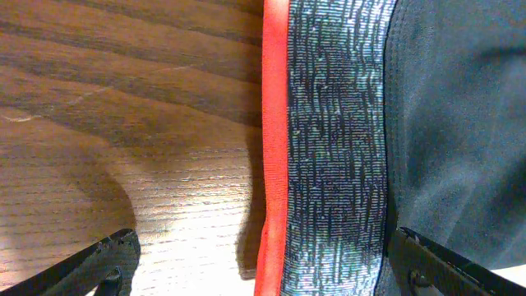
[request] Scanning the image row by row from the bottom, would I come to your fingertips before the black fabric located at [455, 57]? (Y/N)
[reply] Y
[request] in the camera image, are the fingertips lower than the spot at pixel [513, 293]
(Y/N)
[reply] N
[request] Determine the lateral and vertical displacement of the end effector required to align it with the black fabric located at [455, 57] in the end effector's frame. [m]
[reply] right: 0.090 m; up: 0.056 m
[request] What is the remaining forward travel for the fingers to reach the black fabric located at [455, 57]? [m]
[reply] 0.061 m
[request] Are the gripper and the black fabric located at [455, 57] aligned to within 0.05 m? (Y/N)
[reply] N
